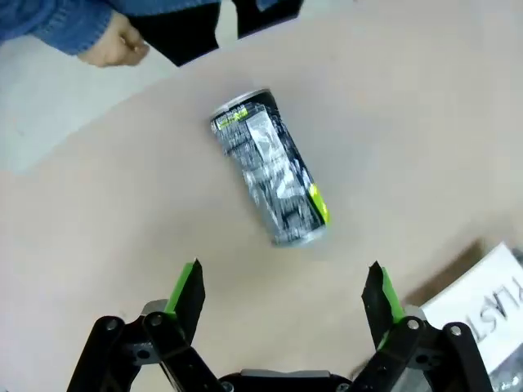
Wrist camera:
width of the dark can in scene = 4.2 centimetres
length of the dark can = 11.1 centimetres
